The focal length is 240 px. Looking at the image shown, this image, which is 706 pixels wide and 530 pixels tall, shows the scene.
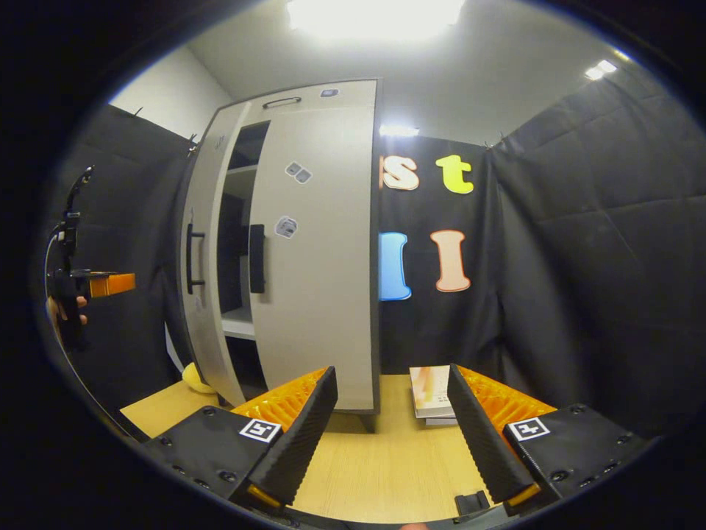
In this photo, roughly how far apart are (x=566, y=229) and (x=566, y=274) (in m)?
0.196

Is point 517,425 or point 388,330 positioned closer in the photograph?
point 517,425

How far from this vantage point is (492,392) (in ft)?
0.299

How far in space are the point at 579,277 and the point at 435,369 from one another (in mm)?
638

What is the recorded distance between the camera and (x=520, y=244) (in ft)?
2.838

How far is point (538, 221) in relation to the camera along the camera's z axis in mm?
743

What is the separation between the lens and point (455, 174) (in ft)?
3.642

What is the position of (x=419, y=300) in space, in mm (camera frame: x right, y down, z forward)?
(288, 177, 984)

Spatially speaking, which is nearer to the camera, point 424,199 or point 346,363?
point 346,363

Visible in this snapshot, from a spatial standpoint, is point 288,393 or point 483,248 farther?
point 483,248

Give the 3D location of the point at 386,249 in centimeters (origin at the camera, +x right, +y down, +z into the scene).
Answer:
(13.2, -7.2, 92.9)

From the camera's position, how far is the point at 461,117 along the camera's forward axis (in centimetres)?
133.2

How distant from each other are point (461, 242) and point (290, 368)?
3.133 feet

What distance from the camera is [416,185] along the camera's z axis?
1.087 meters

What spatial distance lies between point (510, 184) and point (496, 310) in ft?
2.410

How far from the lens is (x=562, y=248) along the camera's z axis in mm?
614

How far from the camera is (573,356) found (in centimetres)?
48.4
